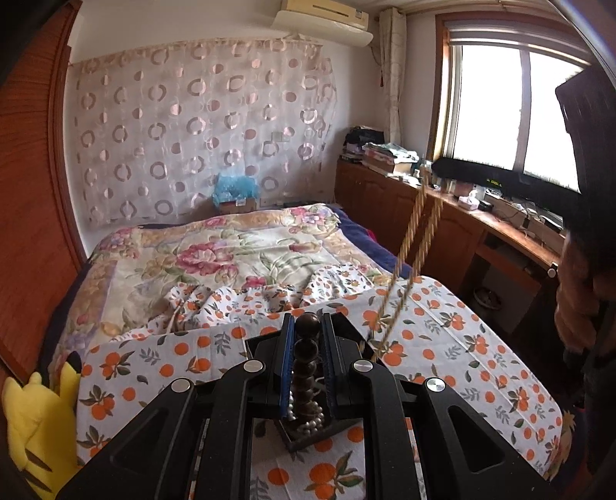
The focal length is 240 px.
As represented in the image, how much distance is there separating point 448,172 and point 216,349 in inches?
12.77

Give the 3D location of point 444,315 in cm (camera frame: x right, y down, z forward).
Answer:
(25.6, 10.0, 38.2)

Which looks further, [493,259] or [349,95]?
[349,95]

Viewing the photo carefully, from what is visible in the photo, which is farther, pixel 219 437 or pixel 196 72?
pixel 196 72

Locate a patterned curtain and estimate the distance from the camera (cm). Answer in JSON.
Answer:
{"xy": [199, 127], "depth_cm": 149.5}

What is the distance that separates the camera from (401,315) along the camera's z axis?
379mm

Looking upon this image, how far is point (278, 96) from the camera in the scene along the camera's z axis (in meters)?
1.596

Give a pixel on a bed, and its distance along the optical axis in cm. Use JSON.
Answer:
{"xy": [216, 250], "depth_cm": 104.3}

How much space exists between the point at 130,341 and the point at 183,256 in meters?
0.786

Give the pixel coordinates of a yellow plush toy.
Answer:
(34, 423)

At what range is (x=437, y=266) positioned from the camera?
139.2 cm

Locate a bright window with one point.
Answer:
[511, 114]

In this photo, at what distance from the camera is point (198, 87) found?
1.299 m

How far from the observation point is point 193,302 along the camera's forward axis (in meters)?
0.666

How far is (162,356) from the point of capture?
266mm

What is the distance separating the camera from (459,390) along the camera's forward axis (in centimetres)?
24.9

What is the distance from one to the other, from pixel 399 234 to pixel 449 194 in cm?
48.7

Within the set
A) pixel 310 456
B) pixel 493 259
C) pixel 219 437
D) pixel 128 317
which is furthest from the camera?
pixel 493 259

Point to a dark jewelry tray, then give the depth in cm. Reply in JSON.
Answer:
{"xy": [308, 438], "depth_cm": 16.3}

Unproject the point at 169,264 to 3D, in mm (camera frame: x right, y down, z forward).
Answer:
(-613, 14, 923)

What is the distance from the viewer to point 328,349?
0.092m

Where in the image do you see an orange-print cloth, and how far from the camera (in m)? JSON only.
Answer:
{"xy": [442, 339], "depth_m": 0.334}

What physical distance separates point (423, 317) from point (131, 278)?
103.1cm
